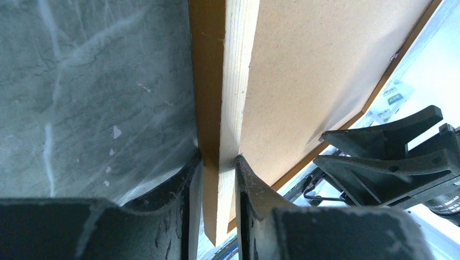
**Question:** Estimate depth: the pale wood strip at pixel x=228, y=82. Report lengths in inches. Round it. Number only.
**Answer:** 4

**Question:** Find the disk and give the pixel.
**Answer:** Disk not found.

